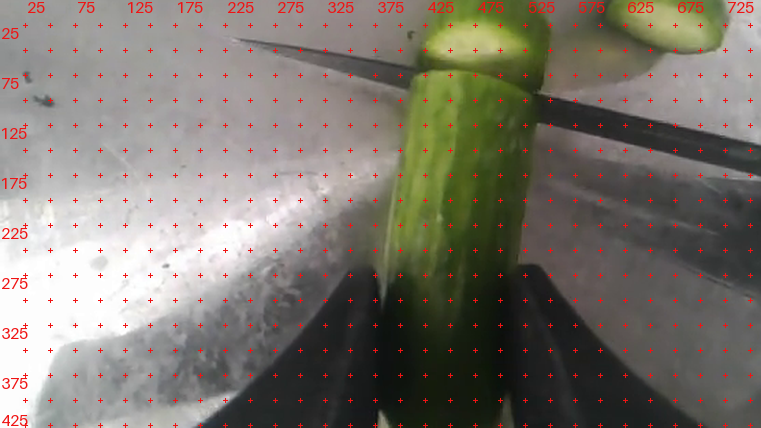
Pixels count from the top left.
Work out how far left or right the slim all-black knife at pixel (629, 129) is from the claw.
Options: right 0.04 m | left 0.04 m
right 0.04 m
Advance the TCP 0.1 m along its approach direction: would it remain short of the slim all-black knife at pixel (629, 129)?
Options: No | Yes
No
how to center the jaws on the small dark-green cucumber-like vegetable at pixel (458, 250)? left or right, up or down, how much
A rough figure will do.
right 0.00 m and up 0.02 m
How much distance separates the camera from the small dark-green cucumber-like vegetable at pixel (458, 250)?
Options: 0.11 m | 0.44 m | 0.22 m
0.11 m
